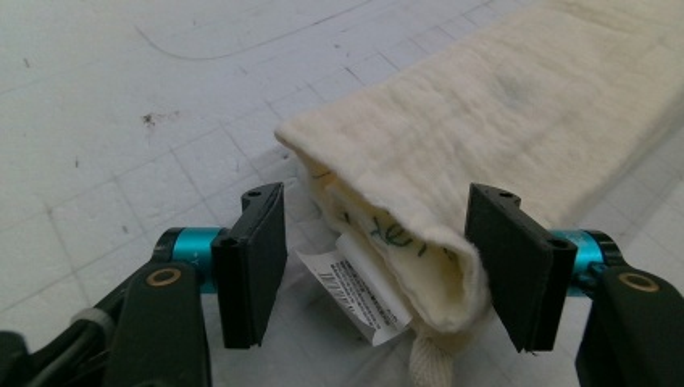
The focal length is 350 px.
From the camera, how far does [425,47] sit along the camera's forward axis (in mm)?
163

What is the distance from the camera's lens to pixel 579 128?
5.62 inches

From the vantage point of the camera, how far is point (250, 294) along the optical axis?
0.066 m

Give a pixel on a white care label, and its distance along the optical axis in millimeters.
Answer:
[355,286], 85 millimeters

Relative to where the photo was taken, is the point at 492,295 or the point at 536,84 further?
the point at 536,84

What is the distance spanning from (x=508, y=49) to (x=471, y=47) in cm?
1.8

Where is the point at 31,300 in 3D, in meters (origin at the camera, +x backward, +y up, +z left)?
(-0.092, -0.029, 0.082)

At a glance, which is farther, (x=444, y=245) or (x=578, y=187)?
(x=578, y=187)

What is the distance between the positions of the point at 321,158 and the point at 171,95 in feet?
0.259

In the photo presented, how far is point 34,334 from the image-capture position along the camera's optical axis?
0.288ft

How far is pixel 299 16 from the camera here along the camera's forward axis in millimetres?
166

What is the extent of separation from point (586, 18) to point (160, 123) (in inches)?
8.46

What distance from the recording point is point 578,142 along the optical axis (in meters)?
0.139

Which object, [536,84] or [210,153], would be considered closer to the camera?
[210,153]

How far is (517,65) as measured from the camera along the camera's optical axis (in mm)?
158

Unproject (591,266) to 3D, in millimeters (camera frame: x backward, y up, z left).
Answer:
(-67, -15, -49)

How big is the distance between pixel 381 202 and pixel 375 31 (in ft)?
0.374

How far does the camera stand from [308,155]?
93 mm
